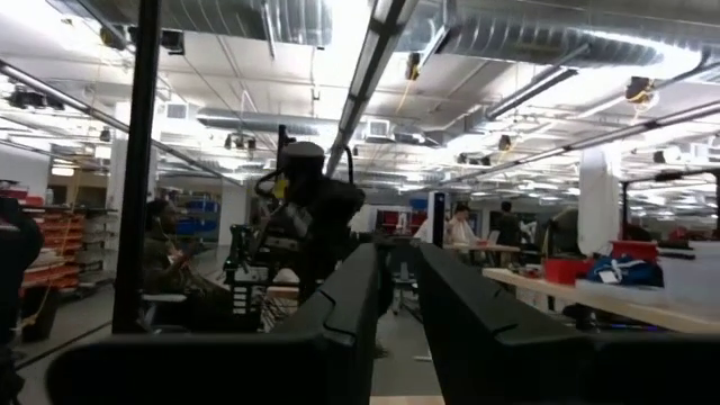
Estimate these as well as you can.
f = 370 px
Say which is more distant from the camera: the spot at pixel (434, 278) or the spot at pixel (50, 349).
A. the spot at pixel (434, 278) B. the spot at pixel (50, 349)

B. the spot at pixel (50, 349)

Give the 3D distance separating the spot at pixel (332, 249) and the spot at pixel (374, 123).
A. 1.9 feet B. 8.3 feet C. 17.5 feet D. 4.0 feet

C. 17.5 feet

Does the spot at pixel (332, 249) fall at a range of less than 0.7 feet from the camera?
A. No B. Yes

A. No

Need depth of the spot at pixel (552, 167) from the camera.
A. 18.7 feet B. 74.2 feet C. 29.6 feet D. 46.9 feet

A. 18.7 feet

